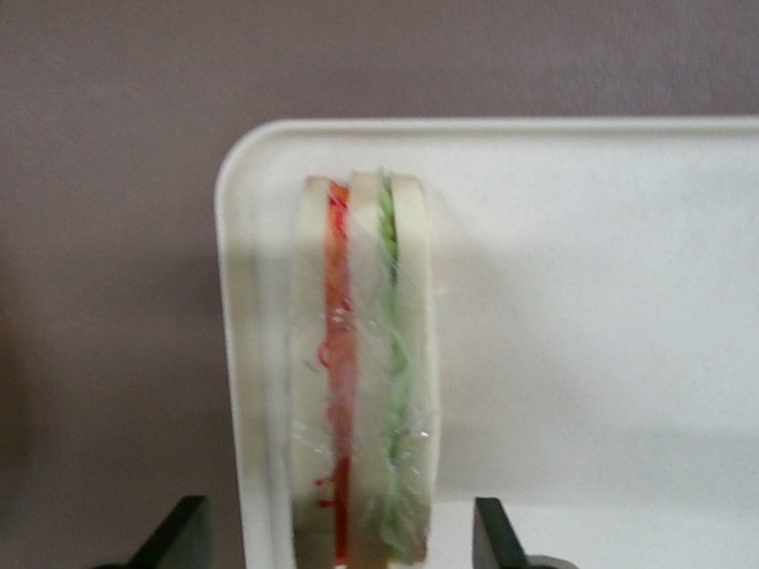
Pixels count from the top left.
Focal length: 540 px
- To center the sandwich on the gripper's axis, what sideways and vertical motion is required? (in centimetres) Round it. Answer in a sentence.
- The sideways and vertical offset from the gripper's axis to the sandwich is 0 cm to the right and 3 cm up.
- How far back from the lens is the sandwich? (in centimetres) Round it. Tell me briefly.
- The depth of the sandwich is 17 cm.
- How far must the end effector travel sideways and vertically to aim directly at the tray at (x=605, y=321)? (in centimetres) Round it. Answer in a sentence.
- For the TCP to aim directly at the tray, the required in-plane correction is 10 cm to the right and 5 cm up.
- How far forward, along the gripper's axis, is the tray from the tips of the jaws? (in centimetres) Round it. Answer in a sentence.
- Along the gripper's pointing direction, the tray lies ahead of the fingertips by 6 cm.
